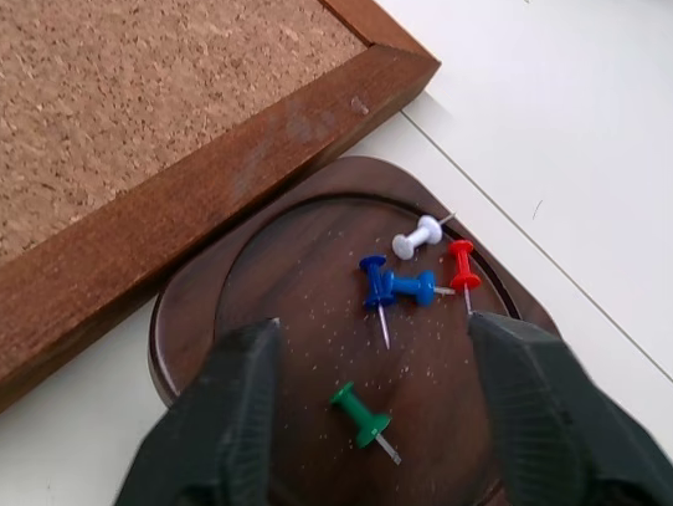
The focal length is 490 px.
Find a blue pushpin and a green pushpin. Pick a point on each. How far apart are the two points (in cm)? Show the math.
Blue pushpin: at (421, 286), depth: about 12.9 cm
Green pushpin: at (371, 423), depth: about 11.0 cm
Difference across the image: about 3.4 cm
Depth difference = 12.9 - 11.0 = 1.9 cm
Distance = sqrt(difference across the image^2 + depth difference^2) = sqrt(3.4^2 + 1.9^2) = 3.9 cm
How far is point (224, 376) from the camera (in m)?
0.09
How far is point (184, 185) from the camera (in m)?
0.11
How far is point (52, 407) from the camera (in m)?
0.10
